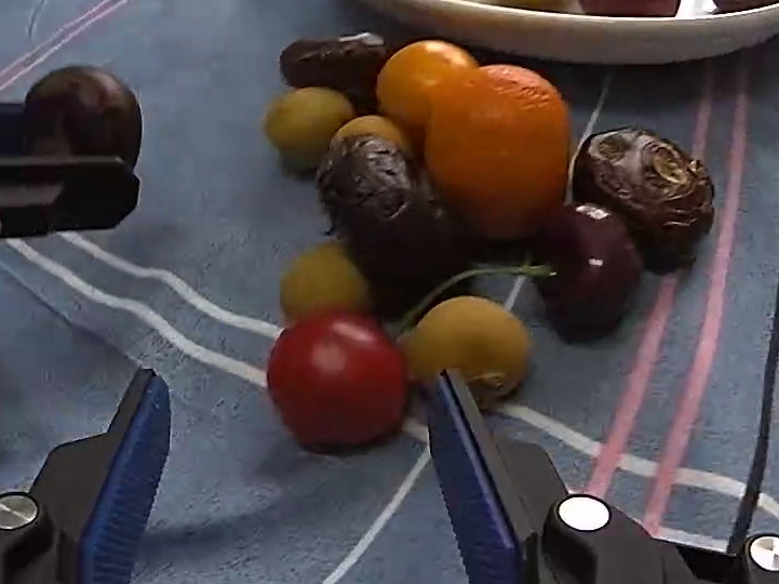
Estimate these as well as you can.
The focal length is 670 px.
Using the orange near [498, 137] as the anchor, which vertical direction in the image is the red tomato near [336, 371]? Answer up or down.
Down
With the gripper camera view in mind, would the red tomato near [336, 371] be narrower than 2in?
Yes
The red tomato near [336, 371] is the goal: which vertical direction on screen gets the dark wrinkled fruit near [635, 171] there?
Down
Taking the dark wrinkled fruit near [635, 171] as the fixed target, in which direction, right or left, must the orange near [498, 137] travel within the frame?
Right
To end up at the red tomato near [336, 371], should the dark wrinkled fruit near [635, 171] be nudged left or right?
Left
